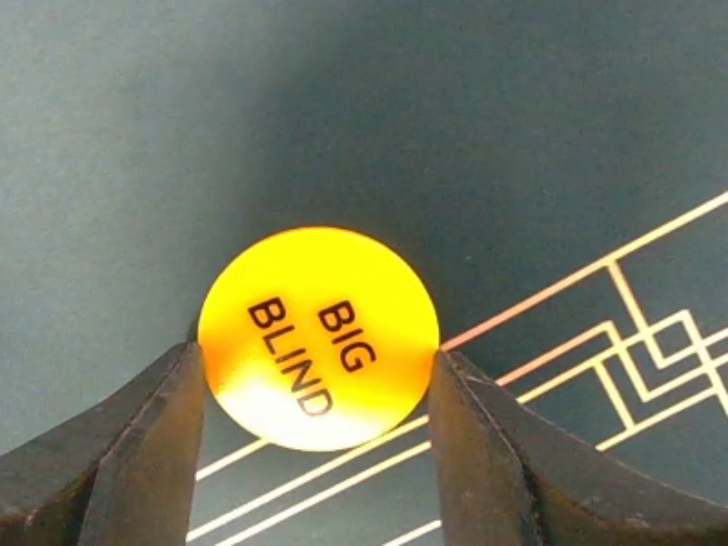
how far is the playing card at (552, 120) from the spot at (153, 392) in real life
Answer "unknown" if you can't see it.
unknown

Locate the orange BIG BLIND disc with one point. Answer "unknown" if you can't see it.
(319, 333)

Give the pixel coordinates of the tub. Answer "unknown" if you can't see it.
unknown

